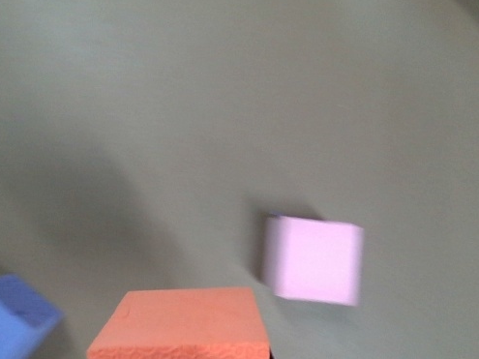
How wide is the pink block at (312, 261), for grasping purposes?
8.3 centimetres.
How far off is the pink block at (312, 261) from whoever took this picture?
29.2 centimetres.
